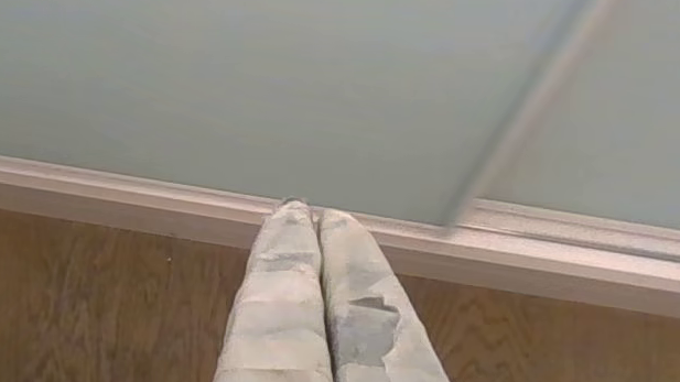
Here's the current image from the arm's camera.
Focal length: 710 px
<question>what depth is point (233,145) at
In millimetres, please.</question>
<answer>644 mm.</answer>
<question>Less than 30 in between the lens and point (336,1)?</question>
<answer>Yes.</answer>
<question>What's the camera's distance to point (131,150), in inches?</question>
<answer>26.4 in.</answer>
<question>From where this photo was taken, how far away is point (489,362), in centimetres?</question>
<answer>75.3 cm.</answer>
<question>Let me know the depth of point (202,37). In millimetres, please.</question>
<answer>534 mm.</answer>
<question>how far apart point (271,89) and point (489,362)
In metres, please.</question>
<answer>0.378 m.</answer>
